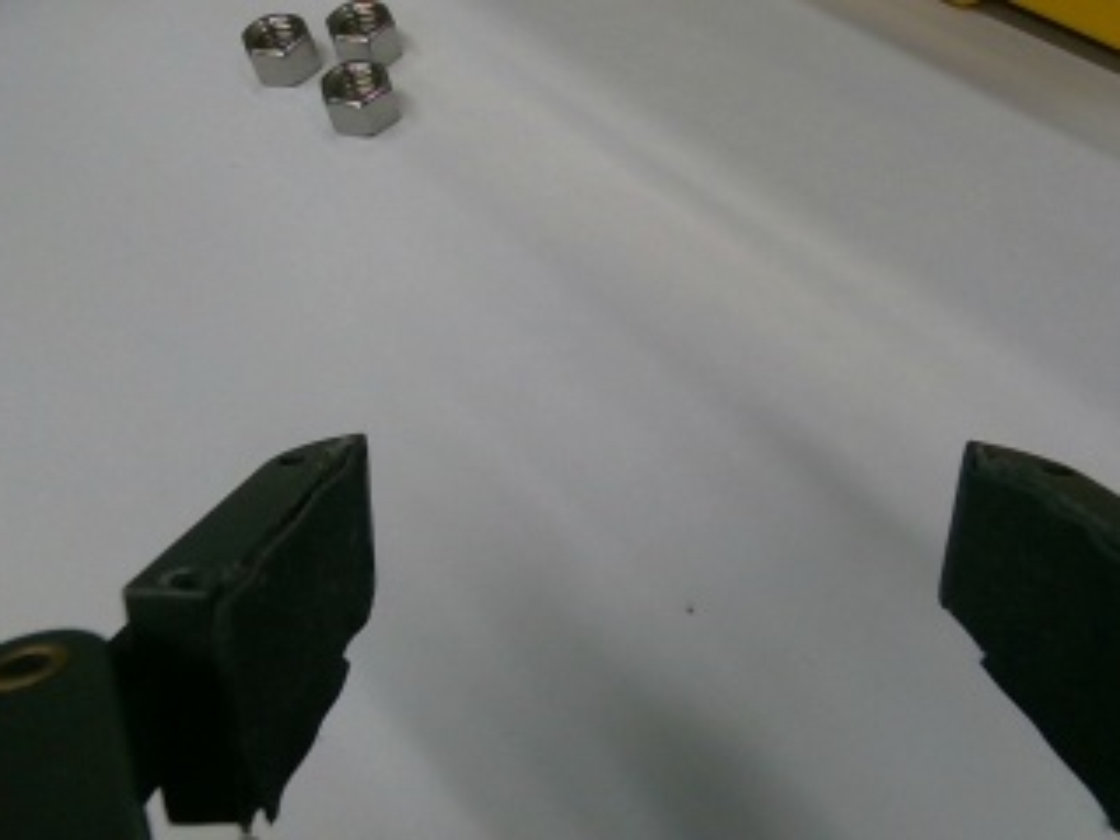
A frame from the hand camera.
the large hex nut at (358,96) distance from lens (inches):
9
